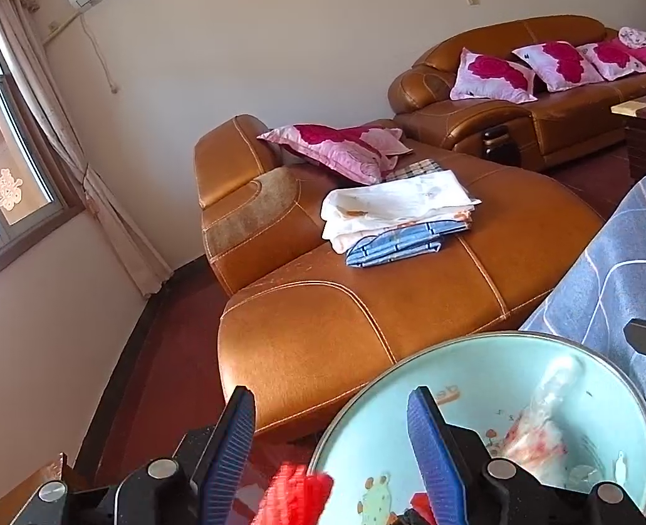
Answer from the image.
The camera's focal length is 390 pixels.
Camera-to-spot at (x=631, y=219) range, in feet? -> 0.9 ft
Camera-to-spot at (x=55, y=109) range, in feet? -> 6.0 ft
Camera-to-spot at (x=104, y=176) range, in feet? -> 7.6 ft
Camera-to-spot at (x=312, y=103) range, in feet? -> 7.9 ft
Camera-to-spot at (x=509, y=227) range, in feet? -> 2.6 ft
Camera-to-spot at (x=6, y=298) range, in feet? -> 3.9 ft
